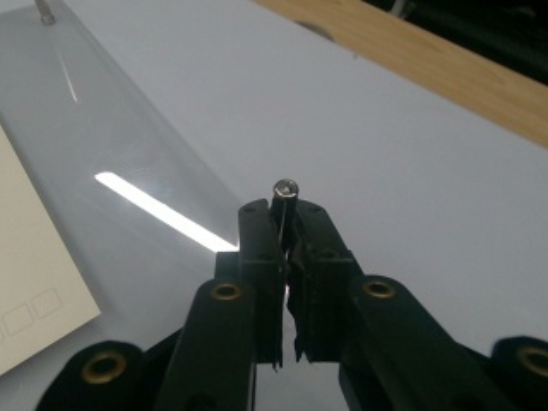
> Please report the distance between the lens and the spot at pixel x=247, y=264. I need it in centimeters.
7.5 cm
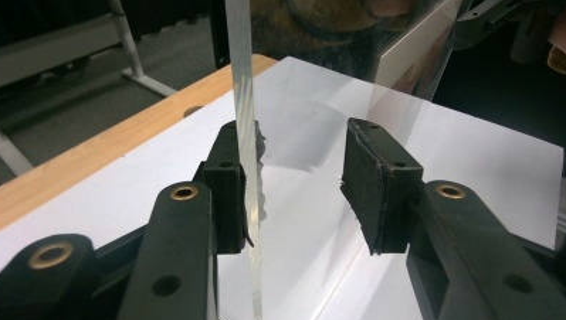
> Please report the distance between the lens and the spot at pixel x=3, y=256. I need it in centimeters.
31.5 cm
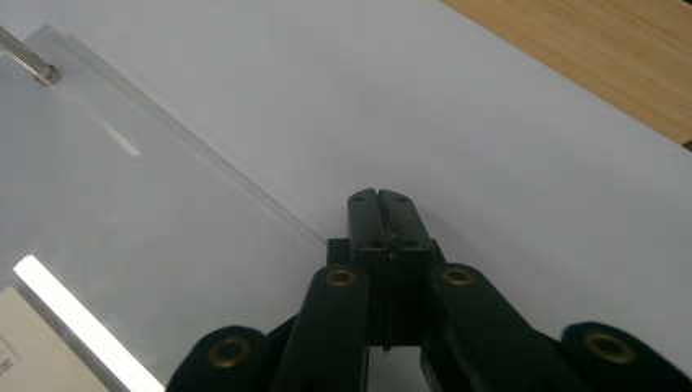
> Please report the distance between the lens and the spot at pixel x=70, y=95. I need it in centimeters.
13.3 cm
